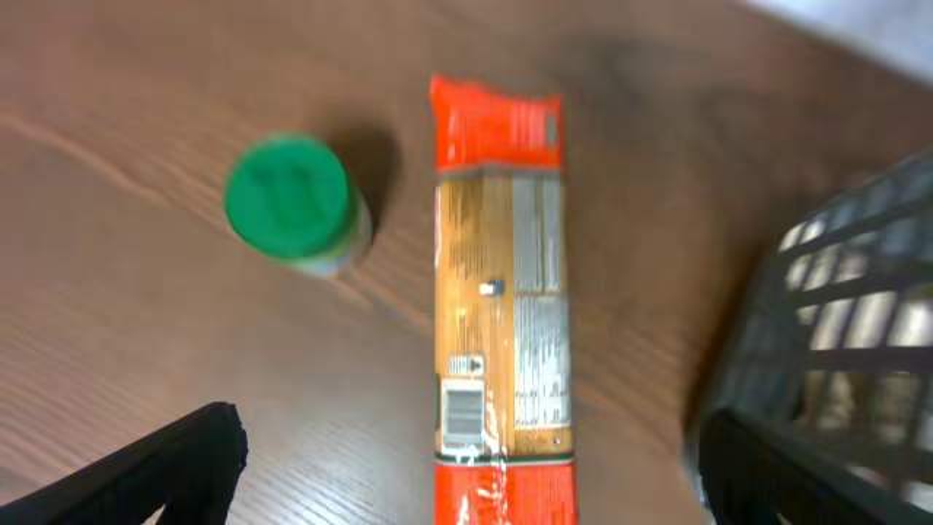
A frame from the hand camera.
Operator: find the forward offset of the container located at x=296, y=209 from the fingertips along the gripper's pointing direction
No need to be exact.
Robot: About 16 centimeters.
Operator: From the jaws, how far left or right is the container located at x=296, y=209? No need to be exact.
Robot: Left by 9 centimeters.
